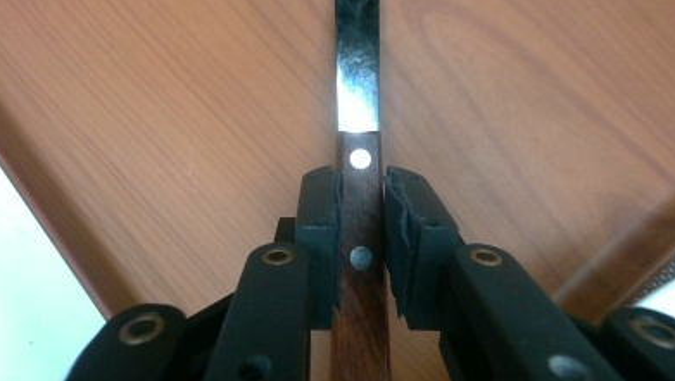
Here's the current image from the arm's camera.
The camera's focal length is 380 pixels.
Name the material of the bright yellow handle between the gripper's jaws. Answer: The handle is brown and looks wooden, not yellow.
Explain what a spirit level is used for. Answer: A spirit level is used to check whether a surface is perfectly horizontal or vertical.
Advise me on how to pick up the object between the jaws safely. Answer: Hold the handle, keeping clear of the blade.
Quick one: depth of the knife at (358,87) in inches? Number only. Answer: 4
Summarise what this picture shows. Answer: A black two-jawed gripper is positioned around the brown handle of a knife with a shiny metal blade, above a wood-grain surface.
